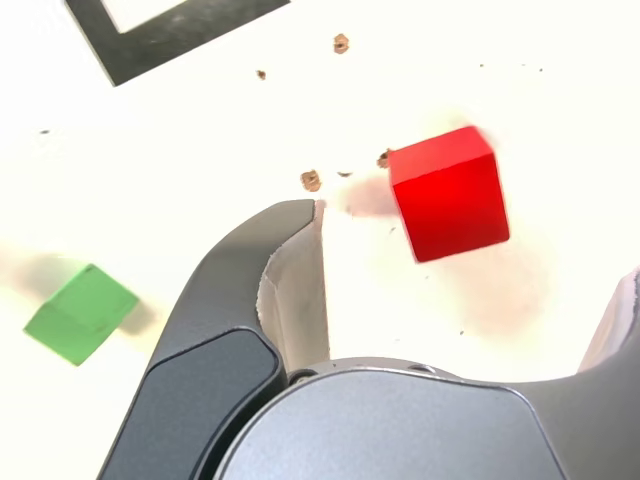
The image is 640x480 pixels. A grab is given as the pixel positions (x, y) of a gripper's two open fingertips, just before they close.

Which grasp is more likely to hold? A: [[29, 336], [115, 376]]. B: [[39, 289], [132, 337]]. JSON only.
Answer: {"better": "B", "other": "misses"}

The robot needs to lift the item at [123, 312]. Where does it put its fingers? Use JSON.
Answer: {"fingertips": [[49, 275], [137, 328]]}

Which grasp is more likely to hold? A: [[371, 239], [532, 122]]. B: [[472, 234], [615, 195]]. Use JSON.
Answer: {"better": "A", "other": "finger_hits_object"}

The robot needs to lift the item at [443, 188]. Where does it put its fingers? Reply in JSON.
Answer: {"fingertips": [[378, 204], [514, 166]]}

